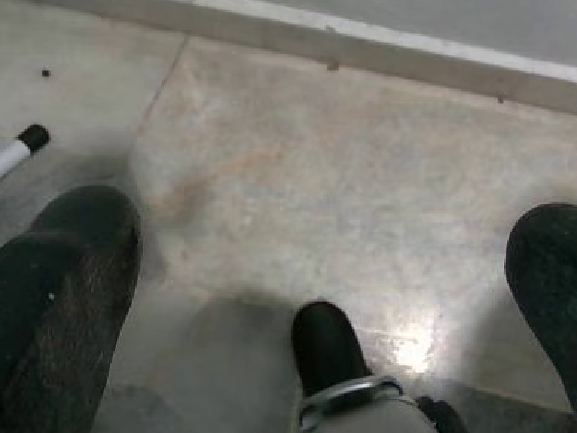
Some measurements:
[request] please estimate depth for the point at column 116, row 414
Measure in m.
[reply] ~0.660 m
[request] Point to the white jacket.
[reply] white jacket not visible
